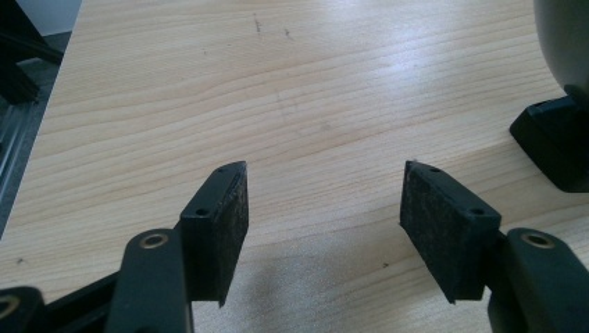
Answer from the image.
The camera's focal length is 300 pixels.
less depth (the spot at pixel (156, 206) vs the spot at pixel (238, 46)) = spot at pixel (156, 206)
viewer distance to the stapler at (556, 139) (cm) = 13.8
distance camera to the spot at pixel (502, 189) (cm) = 14.3
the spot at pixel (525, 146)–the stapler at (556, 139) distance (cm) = 1.5
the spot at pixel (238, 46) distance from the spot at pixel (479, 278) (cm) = 21.1
